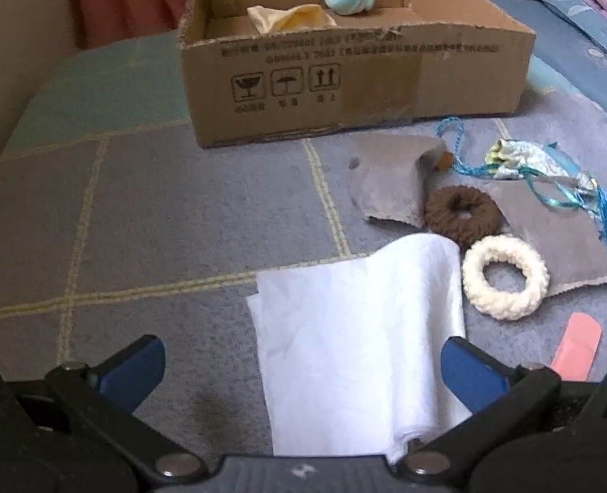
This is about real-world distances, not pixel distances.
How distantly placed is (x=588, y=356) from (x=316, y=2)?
1.465 ft

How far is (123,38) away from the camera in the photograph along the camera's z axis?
63.6cm

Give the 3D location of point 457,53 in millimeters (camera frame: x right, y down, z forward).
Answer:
(106, -133, 257)

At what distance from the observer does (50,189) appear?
25.9cm

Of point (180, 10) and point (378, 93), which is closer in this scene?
point (378, 93)

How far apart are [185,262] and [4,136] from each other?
0.901ft

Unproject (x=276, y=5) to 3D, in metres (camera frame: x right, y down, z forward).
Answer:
(-0.031, -0.276, 0.431)

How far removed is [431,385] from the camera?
0.151m

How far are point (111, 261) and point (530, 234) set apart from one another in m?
0.229

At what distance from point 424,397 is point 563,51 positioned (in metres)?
0.931

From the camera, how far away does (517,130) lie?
0.980 ft

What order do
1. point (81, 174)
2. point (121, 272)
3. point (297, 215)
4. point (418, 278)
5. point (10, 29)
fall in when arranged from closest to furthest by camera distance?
1. point (418, 278)
2. point (121, 272)
3. point (297, 215)
4. point (81, 174)
5. point (10, 29)

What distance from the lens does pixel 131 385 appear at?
111 millimetres

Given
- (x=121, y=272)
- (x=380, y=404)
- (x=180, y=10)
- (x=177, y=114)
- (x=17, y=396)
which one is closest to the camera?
(x=17, y=396)

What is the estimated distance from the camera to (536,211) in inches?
8.40

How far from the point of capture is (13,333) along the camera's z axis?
0.607 ft

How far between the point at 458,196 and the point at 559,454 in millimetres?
192

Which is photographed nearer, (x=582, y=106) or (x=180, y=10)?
(x=582, y=106)

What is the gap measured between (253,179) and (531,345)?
18.5 centimetres

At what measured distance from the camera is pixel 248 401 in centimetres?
16.8

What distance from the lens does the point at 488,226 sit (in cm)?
21.1

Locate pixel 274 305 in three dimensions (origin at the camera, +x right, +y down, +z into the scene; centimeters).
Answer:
(-1.3, 2.7, 18.9)

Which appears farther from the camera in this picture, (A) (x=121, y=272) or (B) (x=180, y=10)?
(B) (x=180, y=10)
